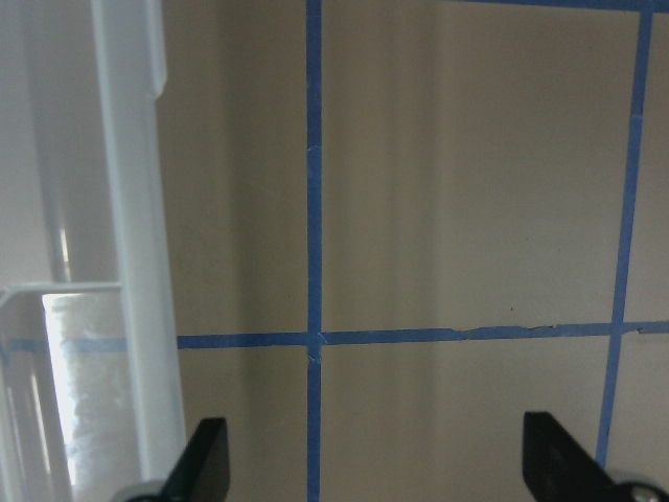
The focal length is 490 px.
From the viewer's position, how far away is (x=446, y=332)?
36.3 centimetres

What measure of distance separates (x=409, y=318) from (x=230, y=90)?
0.658ft

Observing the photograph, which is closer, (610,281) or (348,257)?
(348,257)

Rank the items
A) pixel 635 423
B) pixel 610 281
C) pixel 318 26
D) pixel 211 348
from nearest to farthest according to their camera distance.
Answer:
pixel 318 26 → pixel 211 348 → pixel 610 281 → pixel 635 423

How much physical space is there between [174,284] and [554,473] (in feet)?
0.885

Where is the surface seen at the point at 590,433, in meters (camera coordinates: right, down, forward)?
(0.206, 0.148, 0.393)

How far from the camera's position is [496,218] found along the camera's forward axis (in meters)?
0.351

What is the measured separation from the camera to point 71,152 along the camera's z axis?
1.016 ft

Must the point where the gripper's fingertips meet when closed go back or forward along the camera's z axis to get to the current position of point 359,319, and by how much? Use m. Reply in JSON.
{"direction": "forward", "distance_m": 0.193}

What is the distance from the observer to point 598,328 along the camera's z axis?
1.237 feet

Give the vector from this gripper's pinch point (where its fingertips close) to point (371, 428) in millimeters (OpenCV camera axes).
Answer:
(15, 77, 210)

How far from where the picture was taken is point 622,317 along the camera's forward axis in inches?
14.87

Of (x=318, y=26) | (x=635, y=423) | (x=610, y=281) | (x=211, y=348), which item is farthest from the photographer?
(x=635, y=423)

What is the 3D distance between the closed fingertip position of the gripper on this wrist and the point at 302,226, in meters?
0.194

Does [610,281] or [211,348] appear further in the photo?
[610,281]

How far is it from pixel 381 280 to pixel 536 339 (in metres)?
0.132

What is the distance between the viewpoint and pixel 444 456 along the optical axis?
382mm

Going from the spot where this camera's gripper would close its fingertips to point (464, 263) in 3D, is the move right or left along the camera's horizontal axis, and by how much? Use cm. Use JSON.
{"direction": "right", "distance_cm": 8.1}

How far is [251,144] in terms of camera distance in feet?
1.056

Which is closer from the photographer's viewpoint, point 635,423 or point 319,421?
point 319,421

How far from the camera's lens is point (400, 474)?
1.247 feet

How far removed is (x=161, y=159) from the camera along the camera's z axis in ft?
1.043

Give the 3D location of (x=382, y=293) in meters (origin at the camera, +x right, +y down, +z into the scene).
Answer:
(0.033, 0.031, 0.351)

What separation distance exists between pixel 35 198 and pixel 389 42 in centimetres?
25.1

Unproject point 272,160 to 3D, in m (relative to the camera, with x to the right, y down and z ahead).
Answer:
(-0.043, -0.061, 0.325)

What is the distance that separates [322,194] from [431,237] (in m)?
0.084

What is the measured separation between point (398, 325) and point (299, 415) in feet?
0.327
